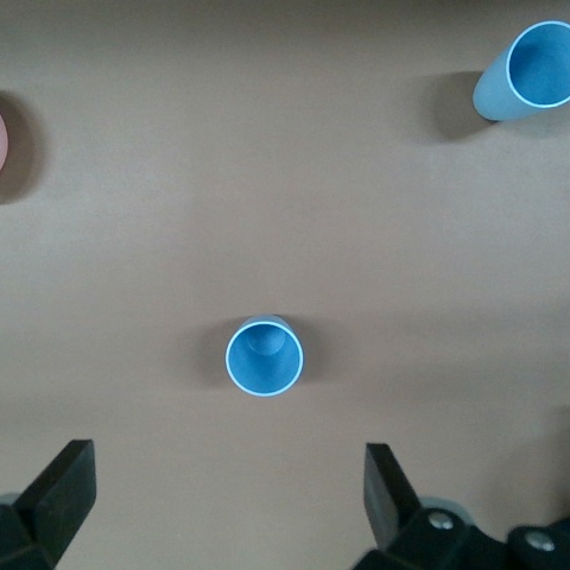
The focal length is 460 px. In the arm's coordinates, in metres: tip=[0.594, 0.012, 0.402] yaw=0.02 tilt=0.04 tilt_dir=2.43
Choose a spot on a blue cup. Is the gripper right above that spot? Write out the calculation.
Blue cup: pixel (264, 355)
Spot straight below the gripper: (262, 306)
Offset right in the picture ≈ 0.001 m
Offset up in the picture ≈ -0.061 m
Picture right, in the arm's axes = (cos(yaw), sin(yaw)) = (cos(0.02), sin(0.02)) = (1.000, 0.020)
Picture up, in the arm's axes = (-sin(yaw), cos(yaw)) = (-0.020, 1.000)
Move = offset right · picture right + offset up · picture up = 0.001 · (1.000, 0.020) + (-0.061) · (-0.020, 1.000) = (0.002, -0.061) m
Target = tip + move = (0.594, 0.012) + (0.002, -0.061) = (0.596, -0.049) m
Distance to move = √(0.002² + (-0.061)²) = 0.061 m
Lined up (within 0.02 m)? 0.061 ≥ 0.02, so no
